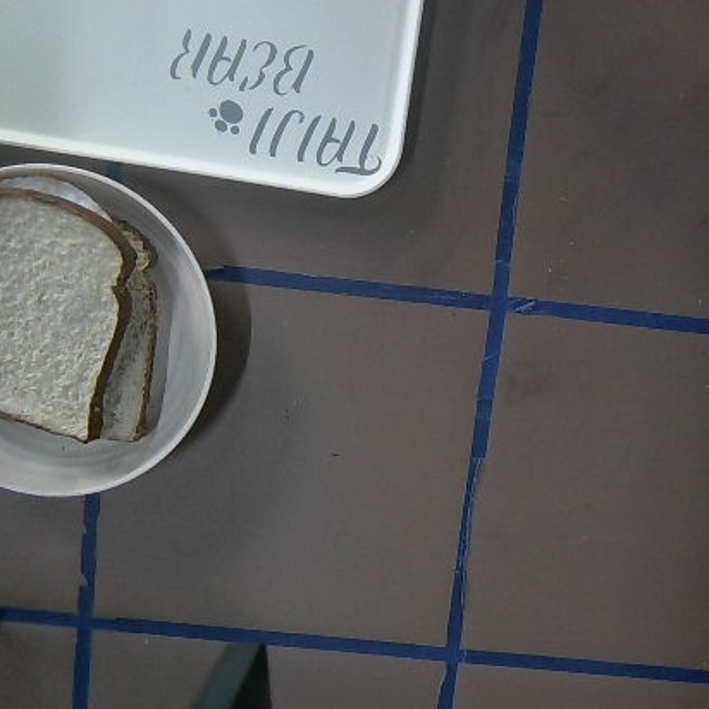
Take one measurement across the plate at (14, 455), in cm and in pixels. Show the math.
Actual size ≈ 20.0 cm
Edge pixels: (55, 166), (55, 494)
Size in the image = 494 − 166 = 328 px
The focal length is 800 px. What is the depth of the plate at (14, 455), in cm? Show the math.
Depth = focal length × actual size ÷ size in the image = 800 × 20.0 ÷ 328 = 48.8 cm
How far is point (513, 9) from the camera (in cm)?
48.3
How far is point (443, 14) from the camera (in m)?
0.481
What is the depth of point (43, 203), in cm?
43.6
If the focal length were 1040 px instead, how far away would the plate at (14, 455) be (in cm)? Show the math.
Depth = focal length × actual size ÷ size in the image = 1040 × 20.0 ÷ 328 = 63.4 cm
